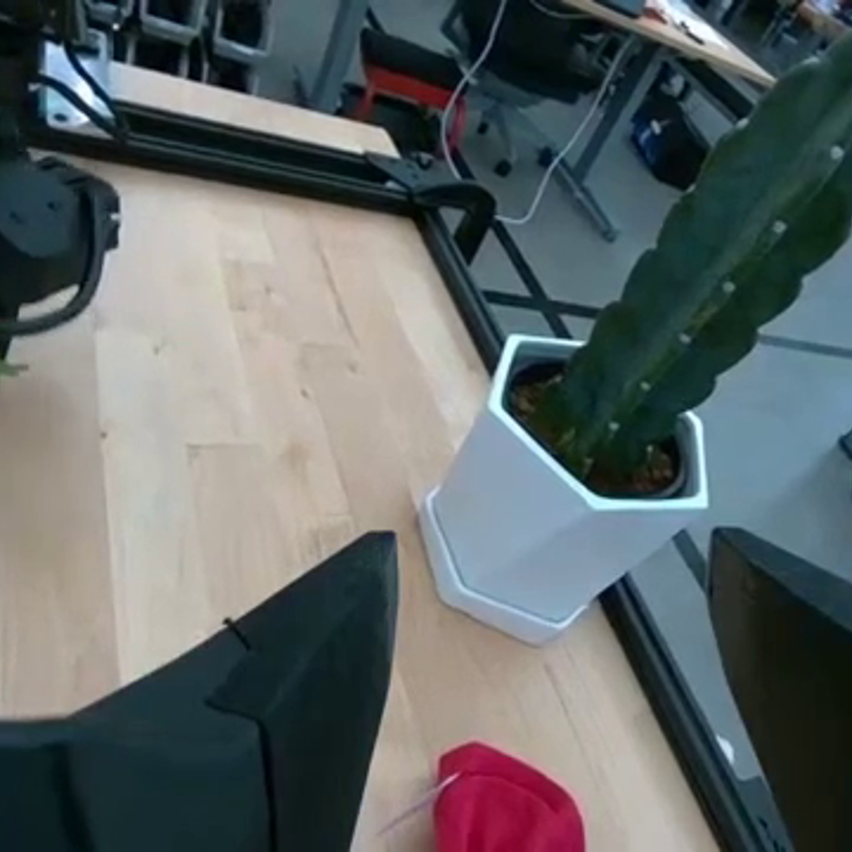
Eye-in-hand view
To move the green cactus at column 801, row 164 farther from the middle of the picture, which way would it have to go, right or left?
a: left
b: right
b: right
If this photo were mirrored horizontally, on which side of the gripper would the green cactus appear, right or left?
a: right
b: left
b: left
